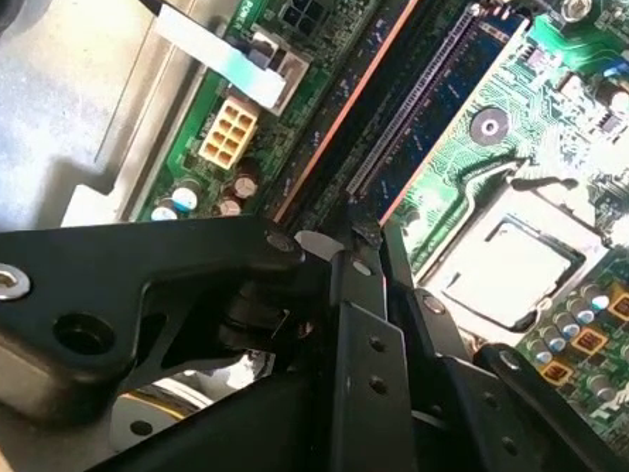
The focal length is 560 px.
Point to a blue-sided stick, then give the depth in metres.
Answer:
[436, 81], 0.158 metres

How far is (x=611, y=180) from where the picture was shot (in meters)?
0.178

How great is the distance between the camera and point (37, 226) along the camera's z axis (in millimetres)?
208

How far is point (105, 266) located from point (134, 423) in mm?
189

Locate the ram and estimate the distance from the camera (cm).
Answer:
(440, 110), 15.7 cm

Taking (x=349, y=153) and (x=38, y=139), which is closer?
(x=349, y=153)

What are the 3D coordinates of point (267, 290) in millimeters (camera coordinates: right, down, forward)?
(-9, 11, 108)

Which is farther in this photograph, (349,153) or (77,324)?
(349,153)

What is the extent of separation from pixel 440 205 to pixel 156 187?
9.2cm

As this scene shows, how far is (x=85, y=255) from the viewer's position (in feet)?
0.274

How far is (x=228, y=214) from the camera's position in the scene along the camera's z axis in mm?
173

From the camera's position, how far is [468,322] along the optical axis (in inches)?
7.91

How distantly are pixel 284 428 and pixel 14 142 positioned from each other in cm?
16.4

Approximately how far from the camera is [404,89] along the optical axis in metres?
0.160

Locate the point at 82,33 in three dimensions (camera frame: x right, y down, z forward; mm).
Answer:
(-71, -62, 178)

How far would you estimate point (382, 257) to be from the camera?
0.144 m

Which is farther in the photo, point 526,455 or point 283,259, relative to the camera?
point 283,259

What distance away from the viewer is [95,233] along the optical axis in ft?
0.291

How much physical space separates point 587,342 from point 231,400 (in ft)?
0.555
